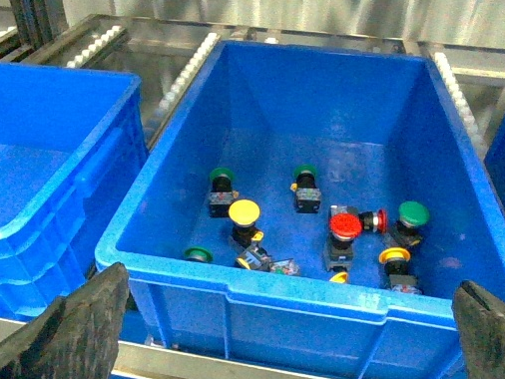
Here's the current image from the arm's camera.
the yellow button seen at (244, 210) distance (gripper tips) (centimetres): 43.5
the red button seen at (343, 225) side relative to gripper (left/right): right
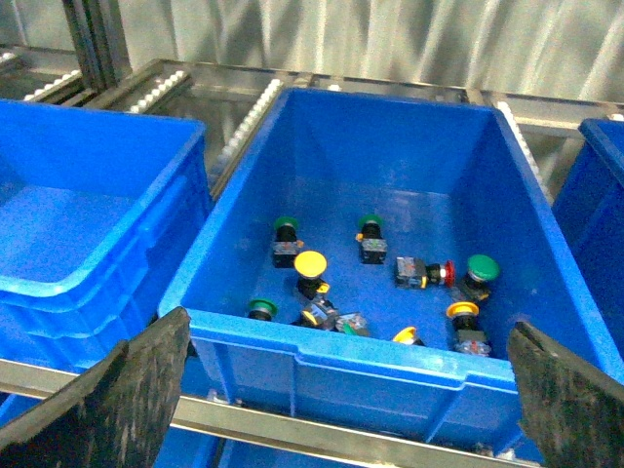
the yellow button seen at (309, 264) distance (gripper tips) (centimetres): 41.8
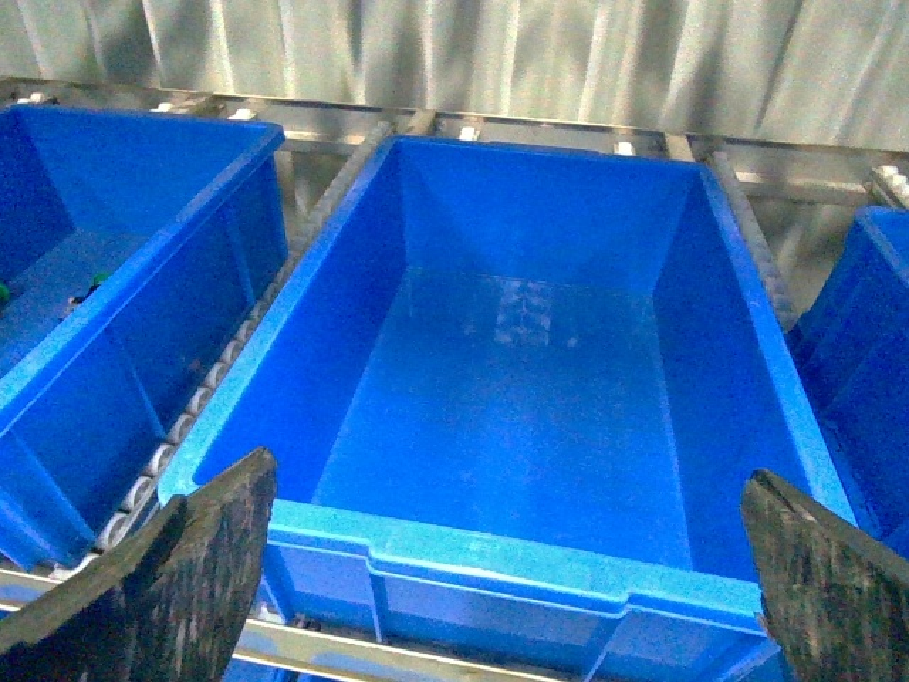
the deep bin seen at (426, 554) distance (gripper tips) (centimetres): 18.0
